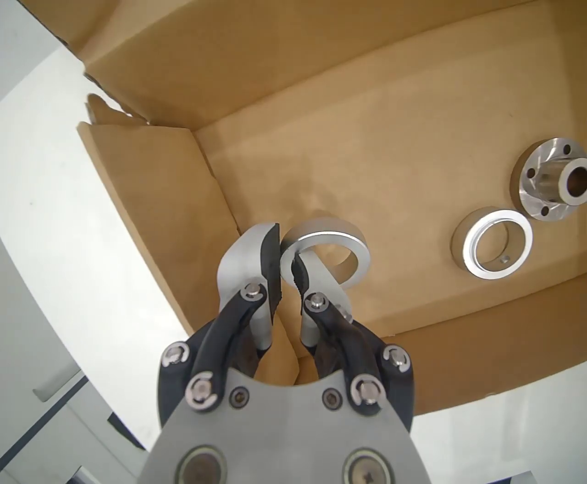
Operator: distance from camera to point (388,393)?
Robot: 6.2 centimetres.
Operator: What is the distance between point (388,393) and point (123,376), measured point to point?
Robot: 27.5 centimetres.
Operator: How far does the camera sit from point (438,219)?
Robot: 15.1 centimetres.
